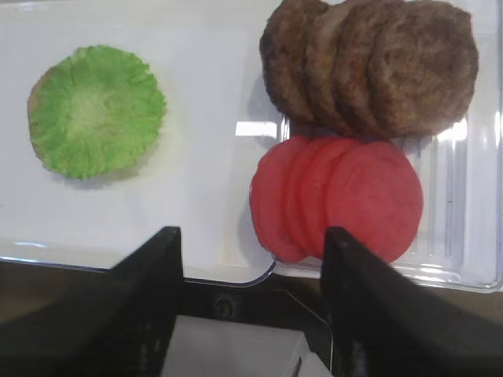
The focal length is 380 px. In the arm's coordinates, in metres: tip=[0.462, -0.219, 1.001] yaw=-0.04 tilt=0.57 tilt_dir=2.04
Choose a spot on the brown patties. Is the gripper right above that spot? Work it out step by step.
Brown patties: pixel (372, 64)
Spot straight below the gripper: (308, 238)
Error right in the image: about 0.040 m
Error up in the image: about 0.103 m
Image right, in the arm's axes = (cos(yaw), sin(yaw)) = (cos(-0.04), sin(-0.04)) = (0.999, -0.040)
Image up, in the arm's axes = (-sin(yaw), cos(yaw)) = (0.040, 0.999)
Move = error right * image right + error up * image up = 0.040 * (0.999, -0.040) + 0.103 * (0.040, 0.999) = (0.044, 0.101) m
New position = tip + move = (0.462, -0.219) + (0.044, 0.101) = (0.506, -0.118) m
Length of the move = sqrt(0.044^2 + 0.101^2) = 0.110 m
Lined up (within 0.02 m)? 0.110 >= 0.02, so no
